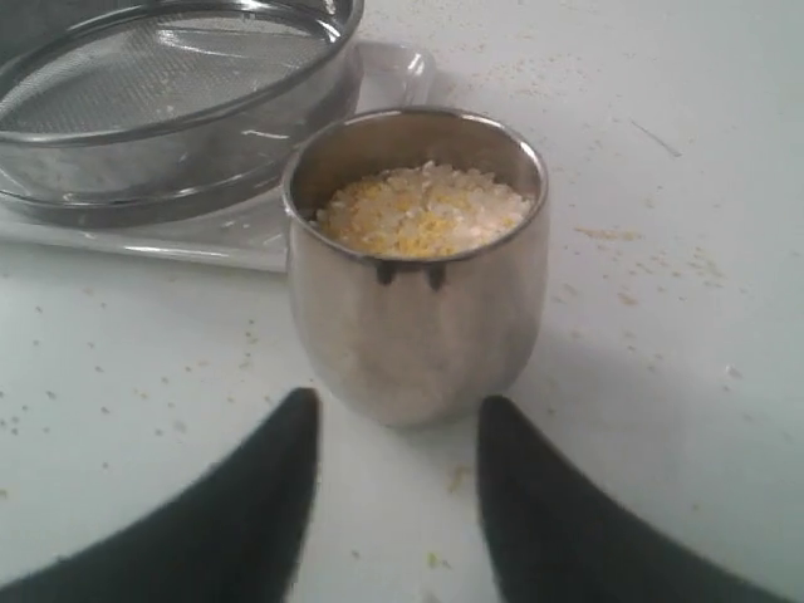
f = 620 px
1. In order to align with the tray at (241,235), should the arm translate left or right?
My answer: left.
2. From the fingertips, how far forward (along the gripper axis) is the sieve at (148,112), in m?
Around 0.246 m to go.
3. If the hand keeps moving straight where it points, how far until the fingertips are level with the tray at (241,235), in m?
It's 0.149 m.
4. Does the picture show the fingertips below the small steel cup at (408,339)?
Yes.
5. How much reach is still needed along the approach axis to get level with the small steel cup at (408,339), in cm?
About 3.5 cm.
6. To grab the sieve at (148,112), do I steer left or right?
Going by the photo, left.
